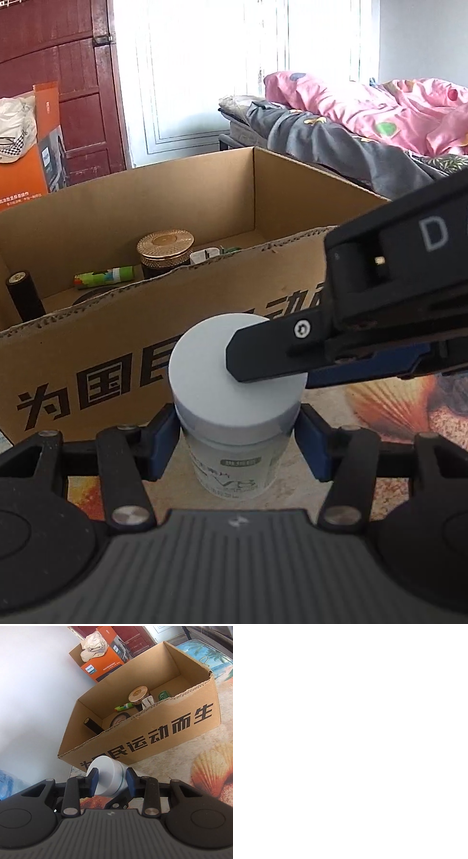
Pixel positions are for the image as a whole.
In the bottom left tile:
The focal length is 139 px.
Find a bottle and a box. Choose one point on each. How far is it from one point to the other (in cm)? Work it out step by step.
Bottle: pixel (107, 777), depth ≈ 14.4 cm
Box: pixel (145, 728), depth ≈ 20.1 cm
Gap across the image ≈ 7.9 cm
Depth gap = 20.1 - 14.4 = 5.7 cm
Straight-line distance = √(gap across the image² + depth gap²) = √(7.9² + 5.7²) = 9.7 cm
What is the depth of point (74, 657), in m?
1.270
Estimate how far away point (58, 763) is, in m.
0.983
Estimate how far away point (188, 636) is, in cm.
92.4
